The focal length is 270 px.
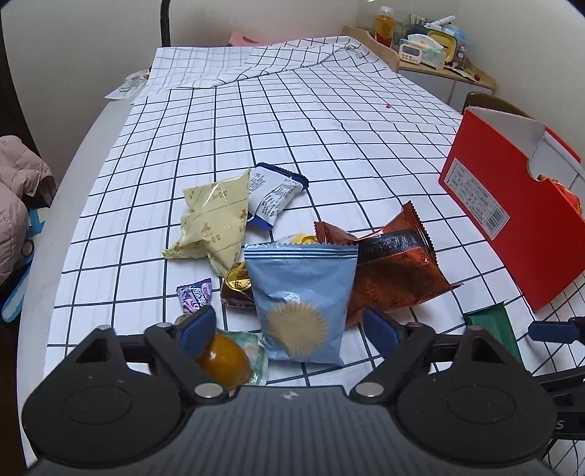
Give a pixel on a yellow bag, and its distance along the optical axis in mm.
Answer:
(215, 227), 202 mm

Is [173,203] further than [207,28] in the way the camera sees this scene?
No

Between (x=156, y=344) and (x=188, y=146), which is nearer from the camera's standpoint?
(x=156, y=344)

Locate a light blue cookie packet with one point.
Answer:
[302, 296]

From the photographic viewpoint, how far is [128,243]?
0.753 feet

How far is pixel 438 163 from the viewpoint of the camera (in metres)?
0.34

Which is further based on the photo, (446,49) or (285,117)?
(446,49)

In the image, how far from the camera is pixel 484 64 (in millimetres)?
783

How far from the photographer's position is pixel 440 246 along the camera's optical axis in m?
0.24

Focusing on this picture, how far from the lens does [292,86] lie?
49.7cm

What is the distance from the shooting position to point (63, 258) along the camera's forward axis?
213 millimetres

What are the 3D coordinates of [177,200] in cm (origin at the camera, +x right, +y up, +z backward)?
(-11.8, 4.6, -26.9)

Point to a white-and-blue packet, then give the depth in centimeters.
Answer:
(273, 193), 25.2 centimeters

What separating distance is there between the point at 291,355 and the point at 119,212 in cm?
23.4

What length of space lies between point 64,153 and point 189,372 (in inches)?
46.51

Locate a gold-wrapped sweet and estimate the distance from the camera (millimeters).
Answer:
(238, 281), 179 millimeters

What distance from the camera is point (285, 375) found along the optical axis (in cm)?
16.7

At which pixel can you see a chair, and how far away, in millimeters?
(489, 102), 644 millimeters

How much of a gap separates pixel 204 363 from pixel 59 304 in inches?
6.67

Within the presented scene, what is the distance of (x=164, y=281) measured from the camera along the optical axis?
20.7 cm

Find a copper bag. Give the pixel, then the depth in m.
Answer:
(395, 271), 0.169 m

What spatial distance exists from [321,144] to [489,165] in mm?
214

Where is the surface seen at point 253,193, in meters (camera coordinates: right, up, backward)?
(-0.034, 0.046, -0.249)
